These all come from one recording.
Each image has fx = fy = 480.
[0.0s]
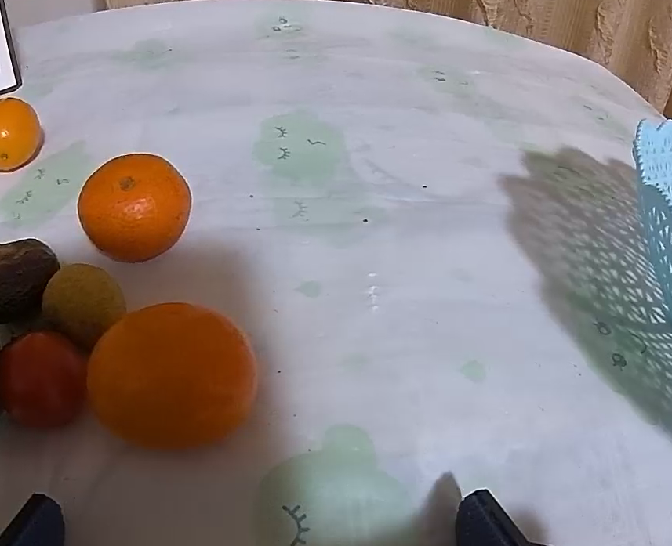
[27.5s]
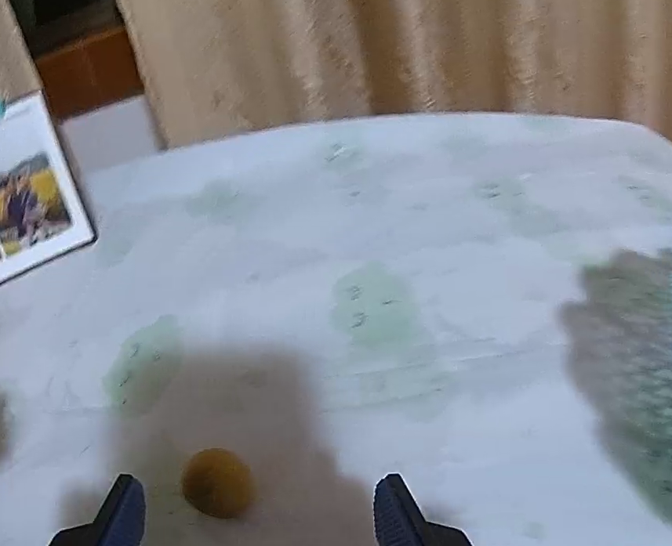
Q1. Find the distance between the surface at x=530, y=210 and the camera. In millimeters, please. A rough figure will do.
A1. 322 millimetres

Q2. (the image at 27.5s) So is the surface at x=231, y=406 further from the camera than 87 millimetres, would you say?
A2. Yes

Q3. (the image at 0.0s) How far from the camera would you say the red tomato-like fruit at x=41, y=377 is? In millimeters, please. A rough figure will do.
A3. 105 millimetres

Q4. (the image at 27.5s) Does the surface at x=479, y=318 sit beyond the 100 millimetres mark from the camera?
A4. Yes

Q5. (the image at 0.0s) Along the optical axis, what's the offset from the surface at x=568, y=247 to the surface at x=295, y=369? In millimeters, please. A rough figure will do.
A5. -61 millimetres

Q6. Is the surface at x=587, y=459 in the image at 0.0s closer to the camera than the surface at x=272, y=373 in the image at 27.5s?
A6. Yes

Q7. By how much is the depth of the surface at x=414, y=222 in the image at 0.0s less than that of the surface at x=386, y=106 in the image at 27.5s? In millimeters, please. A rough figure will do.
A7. 482 millimetres

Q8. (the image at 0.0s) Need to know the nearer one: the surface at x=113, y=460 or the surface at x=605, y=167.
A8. The surface at x=113, y=460

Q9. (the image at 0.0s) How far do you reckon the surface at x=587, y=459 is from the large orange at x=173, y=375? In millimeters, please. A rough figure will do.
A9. 120 millimetres

